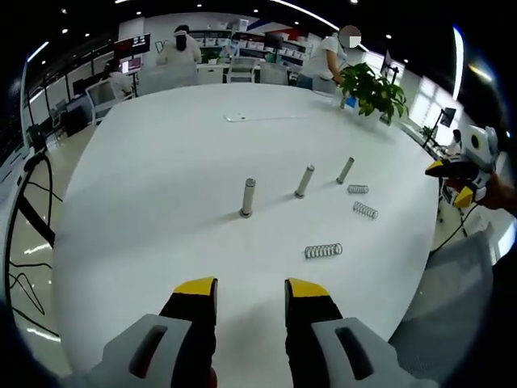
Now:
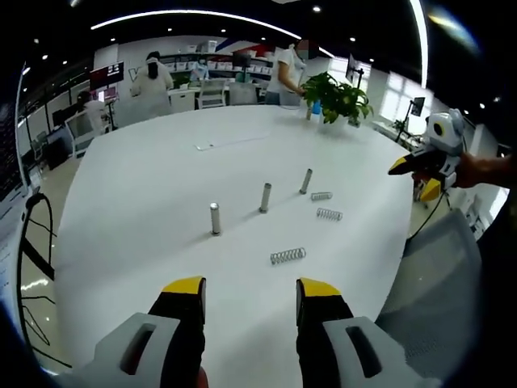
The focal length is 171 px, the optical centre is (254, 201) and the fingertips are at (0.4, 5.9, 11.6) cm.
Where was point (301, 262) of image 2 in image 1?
[336, 260]
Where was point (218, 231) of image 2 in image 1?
[248, 212]
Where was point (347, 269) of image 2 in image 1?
[378, 273]
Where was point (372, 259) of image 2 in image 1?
[401, 264]
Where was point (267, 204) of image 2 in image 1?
[305, 188]
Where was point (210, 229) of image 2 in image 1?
[238, 209]
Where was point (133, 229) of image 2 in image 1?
[149, 200]
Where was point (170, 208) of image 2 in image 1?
[194, 180]
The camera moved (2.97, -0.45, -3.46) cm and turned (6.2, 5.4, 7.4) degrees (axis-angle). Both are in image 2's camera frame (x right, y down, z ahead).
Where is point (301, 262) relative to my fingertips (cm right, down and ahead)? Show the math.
Match in image 1: (336, 260)
Lens distortion: too large to triangulate
Depth ≈ 23.6 cm
Right of the camera ≈ 6.9 cm
Down from the camera ≈ 9.0 cm
Offset = (right, down, depth) - fingertips = (6.9, 9.0, 23.6) - (0.4, 5.9, 11.6) = (6.5, 3.1, 12.0) cm
Is that point where the fingertips would close? no
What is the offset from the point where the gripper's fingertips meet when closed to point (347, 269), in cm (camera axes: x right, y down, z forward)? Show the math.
Match in image 1: (378, 273)
Lens distortion: too large to triangulate
Depth ≈ 22.9 cm
Right of the camera ≈ 14.9 cm
Down from the camera ≈ 10.8 cm
Offset = (right, down, depth) - fingertips = (14.9, 10.8, 22.9) - (0.4, 5.9, 11.6) = (14.5, 4.9, 11.3) cm
Is that point where the fingertips would close? no
